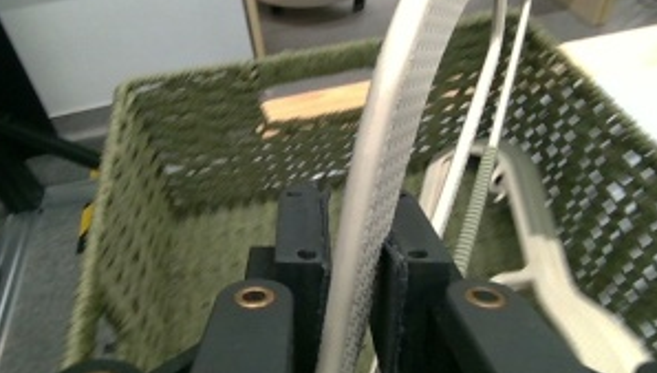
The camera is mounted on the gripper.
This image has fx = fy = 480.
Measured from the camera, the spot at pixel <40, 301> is 1.074 m away.
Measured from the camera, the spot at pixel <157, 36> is 1.314 m away.
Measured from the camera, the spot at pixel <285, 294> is 0.073 m away.
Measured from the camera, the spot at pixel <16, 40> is 1.203 m away.
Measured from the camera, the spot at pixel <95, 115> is 1.414 m away.
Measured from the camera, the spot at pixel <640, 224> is 0.235 m away.
